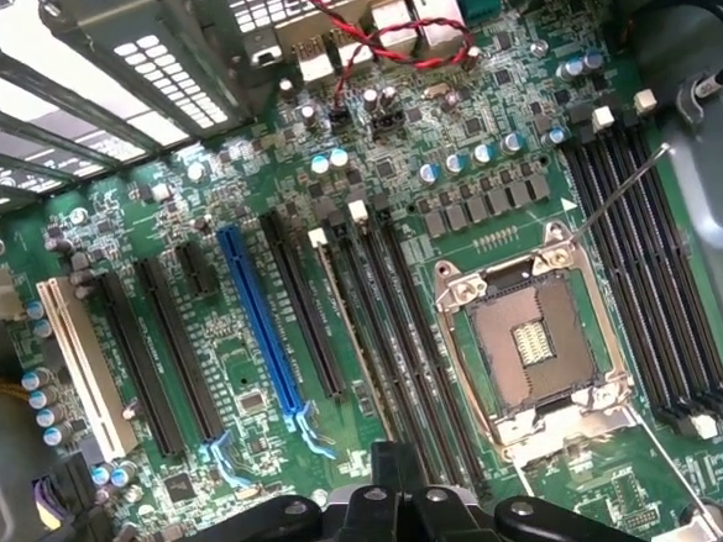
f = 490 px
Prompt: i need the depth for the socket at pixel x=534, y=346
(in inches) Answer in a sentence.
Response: From the lens, the socket at pixel x=534, y=346 is about 9.1 inches away.

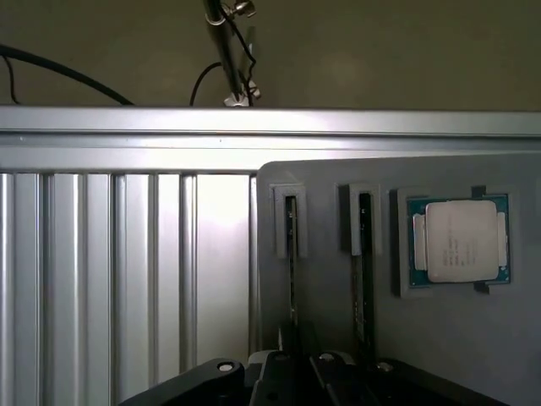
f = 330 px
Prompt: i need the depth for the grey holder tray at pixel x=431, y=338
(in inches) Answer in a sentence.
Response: From the lens, the grey holder tray at pixel x=431, y=338 is about 7.3 inches away.

